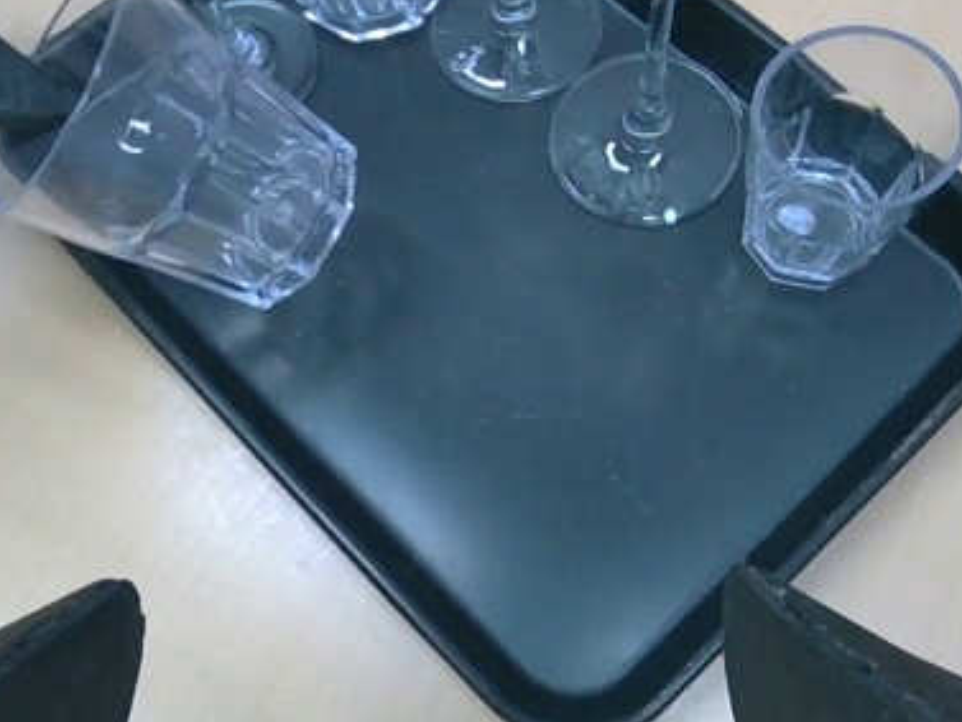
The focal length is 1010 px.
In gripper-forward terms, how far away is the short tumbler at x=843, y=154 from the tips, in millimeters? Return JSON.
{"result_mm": 225}
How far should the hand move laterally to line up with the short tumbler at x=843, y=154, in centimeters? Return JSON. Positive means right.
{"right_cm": 13.8}
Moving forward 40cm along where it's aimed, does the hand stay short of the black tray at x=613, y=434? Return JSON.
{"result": false}
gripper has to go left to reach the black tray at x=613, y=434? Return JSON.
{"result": false}
